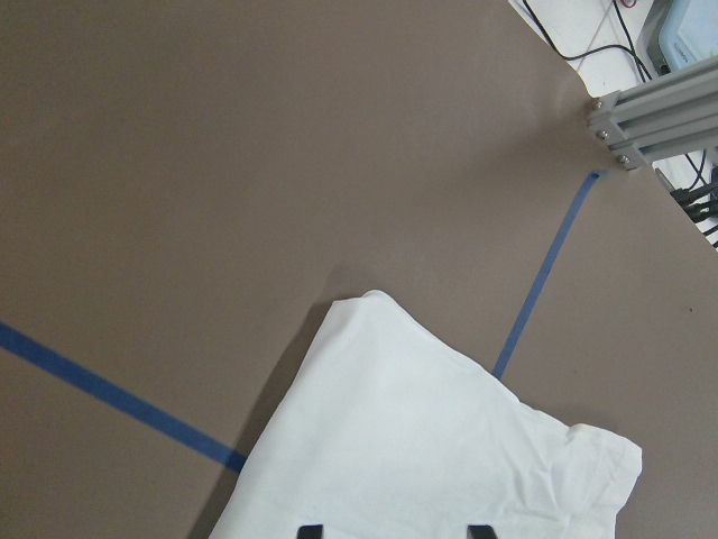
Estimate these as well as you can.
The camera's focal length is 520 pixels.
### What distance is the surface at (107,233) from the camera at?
Its depth is about 27.3 centimetres.

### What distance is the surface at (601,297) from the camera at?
Its depth is about 45.2 centimetres.

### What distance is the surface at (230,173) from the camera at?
Its depth is about 30.5 centimetres.

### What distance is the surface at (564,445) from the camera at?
Its depth is about 41.7 centimetres.

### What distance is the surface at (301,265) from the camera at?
Its depth is about 32.3 centimetres.

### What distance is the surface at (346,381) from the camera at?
Its depth is about 33.0 centimetres.

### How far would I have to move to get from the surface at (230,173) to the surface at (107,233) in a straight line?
Straight line: 7.5 centimetres.

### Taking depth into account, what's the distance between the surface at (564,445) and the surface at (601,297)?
roughly 13.0 centimetres

